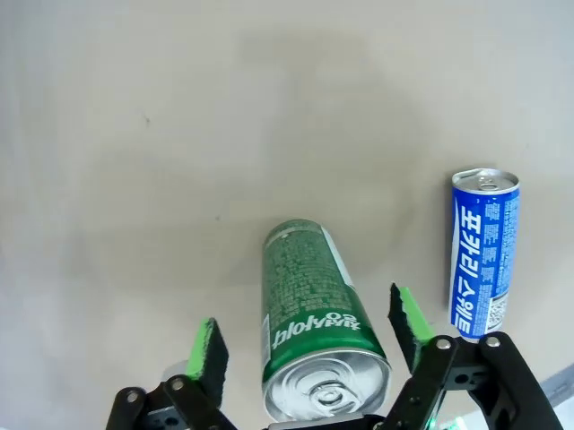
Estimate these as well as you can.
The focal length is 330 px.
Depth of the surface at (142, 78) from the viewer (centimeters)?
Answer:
about 18.0 centimeters
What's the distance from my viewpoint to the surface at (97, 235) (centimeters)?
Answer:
about 21.7 centimeters
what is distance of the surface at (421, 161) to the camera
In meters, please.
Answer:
about 0.217 meters
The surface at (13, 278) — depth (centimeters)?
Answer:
about 22.4 centimeters
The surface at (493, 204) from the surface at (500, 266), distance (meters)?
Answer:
about 0.049 meters
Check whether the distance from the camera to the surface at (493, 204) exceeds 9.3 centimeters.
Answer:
yes
